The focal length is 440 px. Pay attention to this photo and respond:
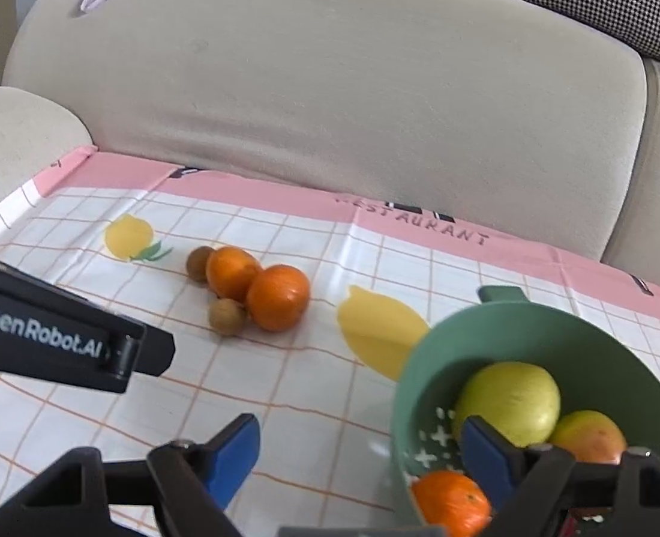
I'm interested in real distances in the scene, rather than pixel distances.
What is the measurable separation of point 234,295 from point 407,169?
0.984ft

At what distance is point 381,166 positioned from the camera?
539 mm

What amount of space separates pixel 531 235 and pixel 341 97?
0.293 metres

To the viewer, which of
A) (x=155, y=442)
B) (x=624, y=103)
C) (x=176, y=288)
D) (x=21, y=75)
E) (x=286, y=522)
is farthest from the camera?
(x=21, y=75)

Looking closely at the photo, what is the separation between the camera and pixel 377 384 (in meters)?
0.300

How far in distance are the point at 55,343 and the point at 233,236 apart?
12.85 inches

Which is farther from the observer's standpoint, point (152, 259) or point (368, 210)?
point (368, 210)

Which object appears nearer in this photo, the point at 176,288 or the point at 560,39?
the point at 176,288

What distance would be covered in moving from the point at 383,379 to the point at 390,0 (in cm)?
45.0

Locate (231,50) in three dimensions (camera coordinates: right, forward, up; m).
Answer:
(-0.128, 0.522, 0.281)

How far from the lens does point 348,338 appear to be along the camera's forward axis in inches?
12.93

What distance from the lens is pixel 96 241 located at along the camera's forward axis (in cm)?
38.7

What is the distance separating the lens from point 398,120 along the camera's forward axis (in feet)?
1.699

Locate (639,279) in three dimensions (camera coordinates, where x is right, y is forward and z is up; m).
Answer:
(0.394, 0.478, -0.005)

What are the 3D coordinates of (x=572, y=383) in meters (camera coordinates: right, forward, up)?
(0.166, 0.268, -0.076)

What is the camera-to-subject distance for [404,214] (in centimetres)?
49.3

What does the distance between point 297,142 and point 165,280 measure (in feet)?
0.876

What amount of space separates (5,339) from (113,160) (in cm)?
56.0

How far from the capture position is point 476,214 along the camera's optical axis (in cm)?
53.6

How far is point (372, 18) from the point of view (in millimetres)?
490

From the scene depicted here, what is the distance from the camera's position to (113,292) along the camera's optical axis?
33.9cm

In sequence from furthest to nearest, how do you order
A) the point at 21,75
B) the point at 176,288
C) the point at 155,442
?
1. the point at 21,75
2. the point at 176,288
3. the point at 155,442

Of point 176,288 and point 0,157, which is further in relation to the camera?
point 0,157
